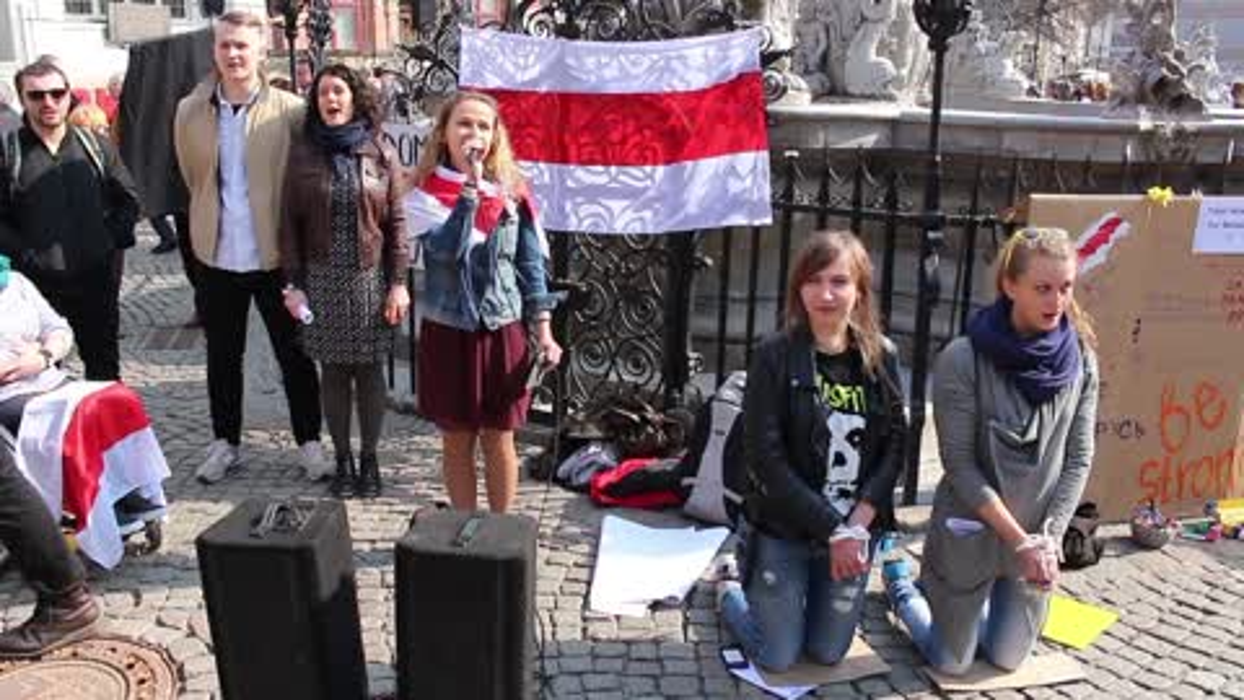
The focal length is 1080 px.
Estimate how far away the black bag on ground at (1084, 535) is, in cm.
405.1
